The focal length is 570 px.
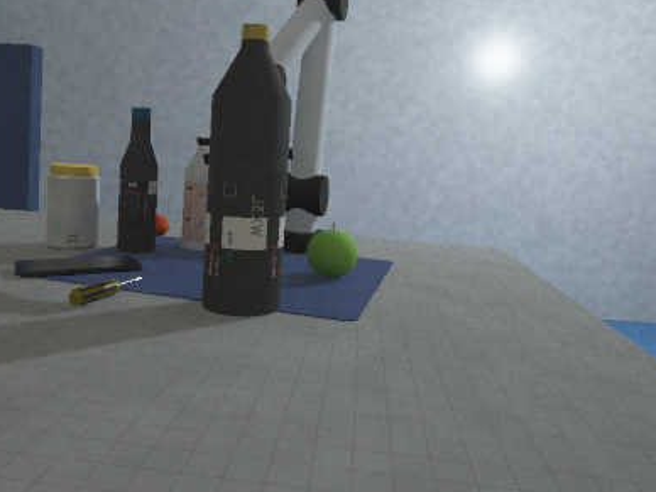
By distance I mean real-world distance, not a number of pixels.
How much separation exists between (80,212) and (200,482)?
2.218ft

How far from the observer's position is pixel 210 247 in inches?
24.05

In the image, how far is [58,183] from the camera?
0.866m

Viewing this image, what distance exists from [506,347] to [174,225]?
83.7 centimetres

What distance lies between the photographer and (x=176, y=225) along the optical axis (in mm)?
1232

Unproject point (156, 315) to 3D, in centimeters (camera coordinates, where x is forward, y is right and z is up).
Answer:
(59.8, -18.1, -7.1)

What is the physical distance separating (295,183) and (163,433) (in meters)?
0.669

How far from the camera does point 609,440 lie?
0.406 m

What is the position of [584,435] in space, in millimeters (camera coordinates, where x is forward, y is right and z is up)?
(410, 173, -127)

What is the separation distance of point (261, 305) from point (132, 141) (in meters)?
0.424

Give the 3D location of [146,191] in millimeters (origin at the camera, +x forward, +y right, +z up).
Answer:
(886, -290, 87)

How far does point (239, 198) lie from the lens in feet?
1.930

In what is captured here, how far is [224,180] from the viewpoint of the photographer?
0.590 meters

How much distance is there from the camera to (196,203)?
0.948m

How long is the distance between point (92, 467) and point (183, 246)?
67.2 centimetres

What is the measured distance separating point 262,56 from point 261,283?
0.793 feet

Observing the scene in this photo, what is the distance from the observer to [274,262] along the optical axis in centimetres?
62.1

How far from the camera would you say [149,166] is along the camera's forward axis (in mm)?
883
